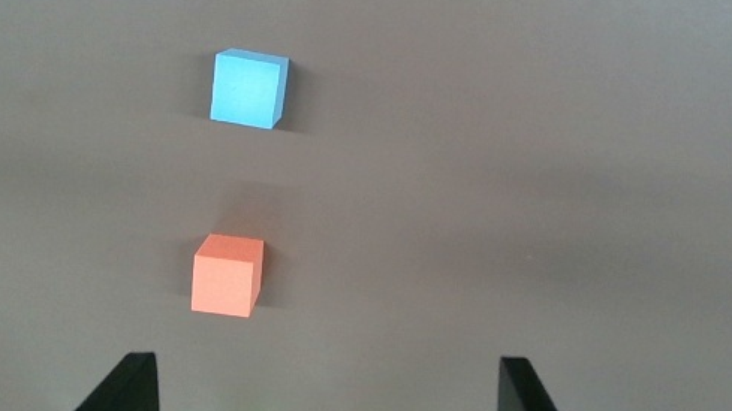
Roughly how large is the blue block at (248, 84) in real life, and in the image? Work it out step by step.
Real span ≈ 6.8 cm
Edges: (243, 125), (253, 52)
Apparent span = √((253 - 243)² + (125 - 52)²) = 74 px
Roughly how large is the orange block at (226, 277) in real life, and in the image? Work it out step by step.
Real span ≈ 8.0 cm
Edges: (222, 312), (231, 237)
Apparent span = √((231 - 222)² + (312 - 237)²) = 76 px
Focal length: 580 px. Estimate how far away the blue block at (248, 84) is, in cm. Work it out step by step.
Distance from the camera = focal length × real span / apparent span = 580 × 6.8 / 74 = 53.3 cm
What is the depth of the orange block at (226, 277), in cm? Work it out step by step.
Distance from the camera = focal length × real span / apparent span = 580 × 8.0 / 76 = 61.1 cm
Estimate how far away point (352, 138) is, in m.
0.608
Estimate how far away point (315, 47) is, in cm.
58.2
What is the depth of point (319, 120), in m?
0.603
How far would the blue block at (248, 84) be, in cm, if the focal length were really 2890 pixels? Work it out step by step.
Distance from the camera = focal length × real span / apparent span = 2890 × 6.8 / 74 = 265.6 cm
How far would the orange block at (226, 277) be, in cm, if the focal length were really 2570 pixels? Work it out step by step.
Distance from the camera = focal length × real span / apparent span = 2570 × 8.0 / 76 = 270.5 cm
